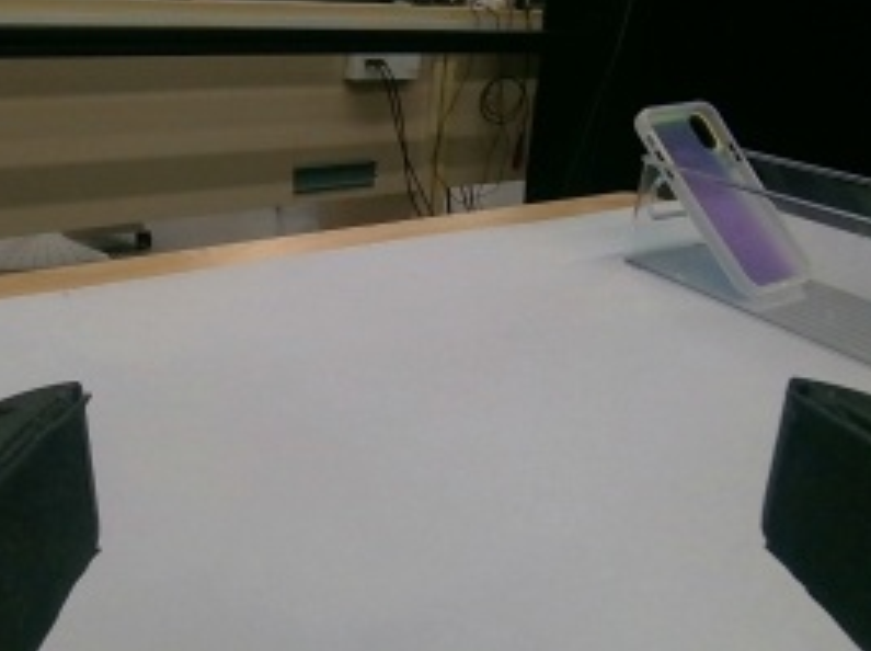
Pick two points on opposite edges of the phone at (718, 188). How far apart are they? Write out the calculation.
Real size ~ 14.8 cm
Edge pixels: (667, 106), (782, 290)
Size in pixels = sqrt((782 - 667)**2 + (290 - 106)**2) = 217 px
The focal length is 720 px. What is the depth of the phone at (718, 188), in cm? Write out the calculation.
Distance from the camera = focal length * real size / size in pixels = 720 * 14.8 / 217 = 49.1 cm
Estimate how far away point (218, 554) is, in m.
0.23
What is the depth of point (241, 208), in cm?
155.8
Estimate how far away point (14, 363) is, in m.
0.34
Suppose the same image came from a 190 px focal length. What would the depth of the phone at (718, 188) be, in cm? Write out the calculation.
Distance from the camera = focal length * real size / size in pixels = 190 * 14.8 / 217 = 13.0 cm
